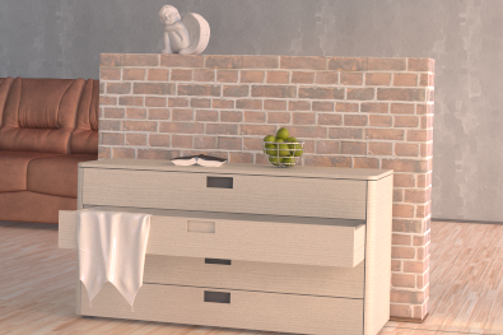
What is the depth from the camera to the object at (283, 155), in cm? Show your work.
Edge pixels: (263, 152), (303, 152)
Real span parallel to the image plane ≈ 15.5 cm
Apparent span = 303 − 263 = 40 px
Focal length ≈ 1130 px
Distance = focal length × real span ÷ apparent span = 1130 × 15.5 ÷ 40 = 437.9 cm
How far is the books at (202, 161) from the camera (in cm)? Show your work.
Edge pixels: (171, 159), (227, 161)
Real span parallel to the image plane ≈ 22.1 cm
Apparent span = √((227 − 171)² + (161 − 159)²) = 56 px
Distance = focal length × real span ÷ apparent span = 1130 × 22.1 ÷ 56 = 445.9 cm
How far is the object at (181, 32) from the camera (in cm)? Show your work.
Edge pixels: (163, 29), (209, 29)
Real span parallel to the image plane ≈ 19.9 cm
Apparent span = 209 − 163 = 46 px
Distance = focal length × real span ÷ apparent span = 1130 × 19.9 ÷ 46 = 488.8 cm
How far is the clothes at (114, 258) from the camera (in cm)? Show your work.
Edge pixels: (131, 212), (131, 307)
Real span parallel to the image plane ≈ 34.9 cm
Apparent span = 307 − 212 = 95 px
Distance = focal length × real span ÷ apparent span = 1130 × 34.9 ÷ 95 = 415.1 cm
